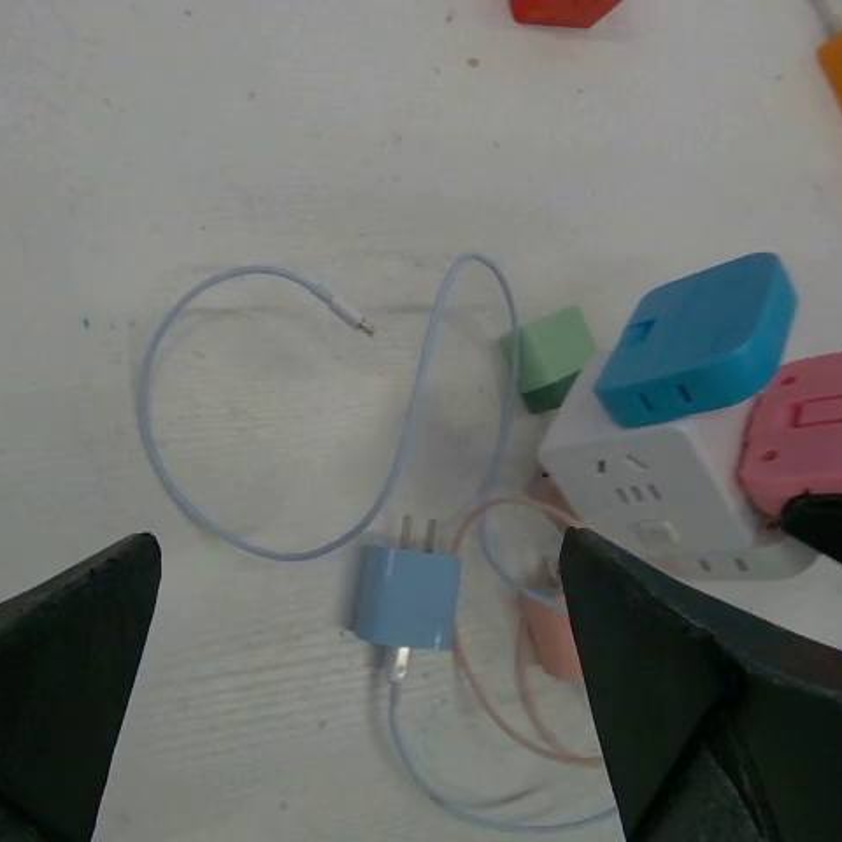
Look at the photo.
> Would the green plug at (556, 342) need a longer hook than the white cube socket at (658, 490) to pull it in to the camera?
yes
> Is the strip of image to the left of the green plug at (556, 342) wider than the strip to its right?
yes
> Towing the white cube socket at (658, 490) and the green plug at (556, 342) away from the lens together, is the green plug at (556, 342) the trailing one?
no
